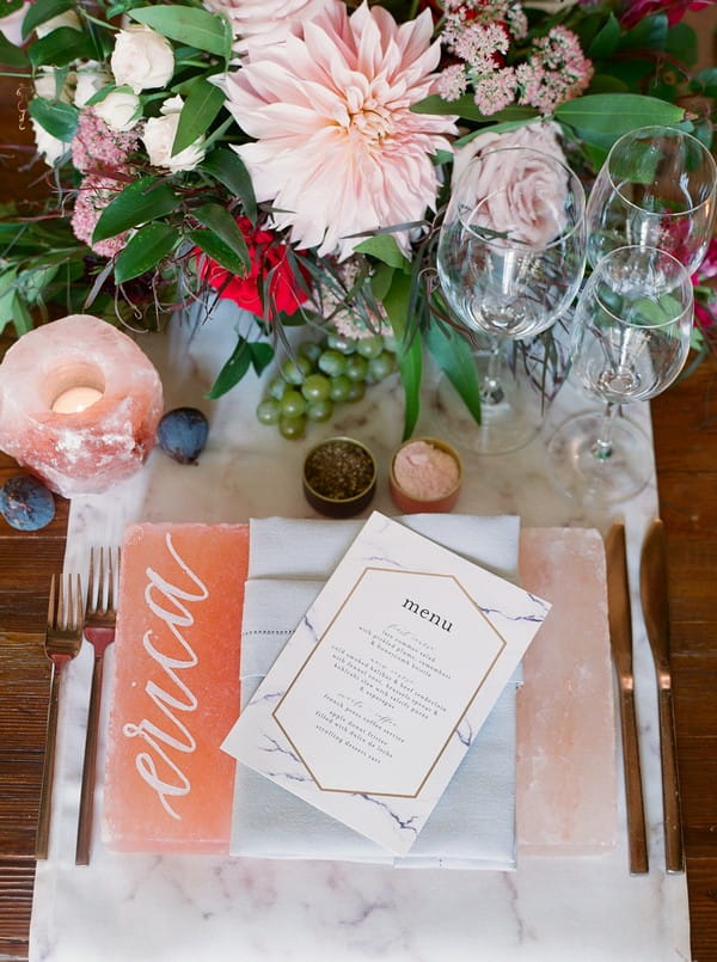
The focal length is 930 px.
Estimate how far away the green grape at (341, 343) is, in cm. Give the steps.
Edges: (326, 340), (355, 349)
True size parallel to the image plane ≈ 3.2 cm
Apparent size = √((355 - 326)² + (349 - 340)²) = 30 px
Distance from the camera = focal length × true size / apparent size = 930 × 3.2 / 30 = 99.2 cm
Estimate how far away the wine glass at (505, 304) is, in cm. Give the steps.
Edges: (509, 148), (509, 451)
True size parallel to the image plane ≈ 25.8 cm
Apparent size = 451 - 148 = 303 px
Distance from the camera = focal length × true size / apparent size = 930 × 25.8 / 303 = 79.2 cm
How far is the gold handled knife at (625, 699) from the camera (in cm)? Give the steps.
Edges: (614, 524), (638, 874)
True size parallel to the image plane ≈ 31.4 cm
Apparent size = √((638 - 614)² + (874 - 524)²) = 351 px
Distance from the camera = focal length × true size / apparent size = 930 × 31.4 / 351 = 83.2 cm
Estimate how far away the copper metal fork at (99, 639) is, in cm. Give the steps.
Edges: (103, 546), (85, 866)
True size parallel to the image plane ≈ 29.0 cm
Apparent size = √((103 - 85)² + (866 - 546)²) = 321 px
Distance from the camera = focal length × true size / apparent size = 930 × 29.0 / 321 = 84.0 cm
